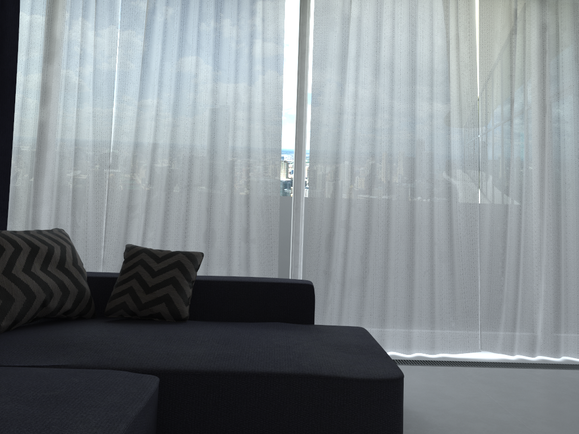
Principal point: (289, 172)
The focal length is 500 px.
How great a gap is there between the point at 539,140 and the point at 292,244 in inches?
69.4

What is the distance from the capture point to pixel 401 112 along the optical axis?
3320 mm

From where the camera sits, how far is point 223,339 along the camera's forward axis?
6.59 feet

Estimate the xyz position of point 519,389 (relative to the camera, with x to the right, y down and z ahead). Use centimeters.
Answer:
(118, 111, 255)

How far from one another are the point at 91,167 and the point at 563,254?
3118 millimetres

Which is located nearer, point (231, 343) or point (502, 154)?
point (231, 343)

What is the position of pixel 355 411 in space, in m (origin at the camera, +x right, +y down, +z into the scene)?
(0.22, 0.81, 1.70)

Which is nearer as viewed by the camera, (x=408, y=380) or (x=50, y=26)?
(x=408, y=380)

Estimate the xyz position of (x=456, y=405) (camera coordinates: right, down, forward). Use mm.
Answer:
(764, 1070, 2293)

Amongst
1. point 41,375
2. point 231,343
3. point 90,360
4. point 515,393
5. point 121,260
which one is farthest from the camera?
point 121,260

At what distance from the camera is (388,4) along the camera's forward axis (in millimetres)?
3371

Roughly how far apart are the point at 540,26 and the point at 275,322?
2.62 metres

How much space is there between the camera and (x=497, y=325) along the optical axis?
124 inches

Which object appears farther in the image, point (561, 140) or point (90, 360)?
point (561, 140)

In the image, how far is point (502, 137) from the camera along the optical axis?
328 centimetres

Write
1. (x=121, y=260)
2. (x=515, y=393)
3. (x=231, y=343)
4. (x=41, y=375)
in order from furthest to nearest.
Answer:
(x=121, y=260)
(x=515, y=393)
(x=231, y=343)
(x=41, y=375)

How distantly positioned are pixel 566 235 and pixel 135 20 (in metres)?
3.19

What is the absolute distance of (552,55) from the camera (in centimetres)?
337

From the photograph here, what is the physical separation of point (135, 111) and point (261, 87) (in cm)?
84

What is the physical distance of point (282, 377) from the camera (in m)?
1.70

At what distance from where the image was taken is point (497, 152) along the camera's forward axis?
3302 mm

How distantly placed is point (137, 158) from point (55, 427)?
218 centimetres

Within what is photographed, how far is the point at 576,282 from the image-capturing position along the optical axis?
10.5ft
